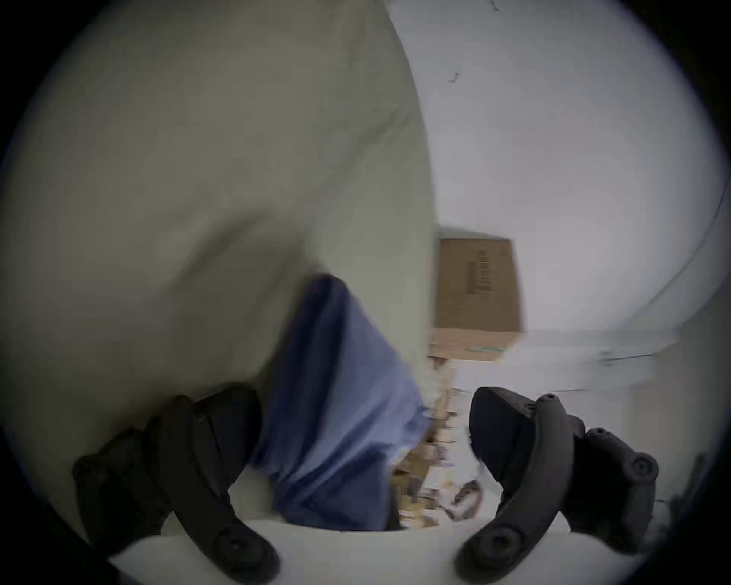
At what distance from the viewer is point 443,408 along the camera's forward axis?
1.824 m

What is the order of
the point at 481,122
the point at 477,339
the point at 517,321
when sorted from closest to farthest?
the point at 481,122 → the point at 517,321 → the point at 477,339

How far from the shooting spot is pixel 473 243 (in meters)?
1.206

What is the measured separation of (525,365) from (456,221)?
2.449 metres

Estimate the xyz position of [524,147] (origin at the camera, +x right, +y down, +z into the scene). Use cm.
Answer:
(70.3, -64.4, 64.0)

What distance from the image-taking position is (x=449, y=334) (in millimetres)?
1051

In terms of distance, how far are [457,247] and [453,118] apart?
0.748 m

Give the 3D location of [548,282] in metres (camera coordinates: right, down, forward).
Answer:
(1.424, -0.089, 1.296)

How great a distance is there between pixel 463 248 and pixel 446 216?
0.721 feet

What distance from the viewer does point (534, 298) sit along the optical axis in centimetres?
152.1

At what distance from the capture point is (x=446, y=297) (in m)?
1.076

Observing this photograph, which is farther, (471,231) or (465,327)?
(471,231)

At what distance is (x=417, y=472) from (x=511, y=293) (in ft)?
5.038

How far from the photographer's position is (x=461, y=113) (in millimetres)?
624

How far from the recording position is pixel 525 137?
59.6cm

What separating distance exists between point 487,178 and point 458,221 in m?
0.339

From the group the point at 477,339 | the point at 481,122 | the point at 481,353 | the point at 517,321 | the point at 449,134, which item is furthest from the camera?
the point at 481,353

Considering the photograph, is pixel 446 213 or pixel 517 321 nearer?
pixel 517 321

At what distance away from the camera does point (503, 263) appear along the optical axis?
1077 mm

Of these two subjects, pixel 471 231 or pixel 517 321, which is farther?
pixel 471 231

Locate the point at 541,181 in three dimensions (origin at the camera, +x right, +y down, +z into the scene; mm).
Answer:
(862, -549, 738)

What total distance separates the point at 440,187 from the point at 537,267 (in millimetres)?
954

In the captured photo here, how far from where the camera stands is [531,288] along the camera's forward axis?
1.439 metres
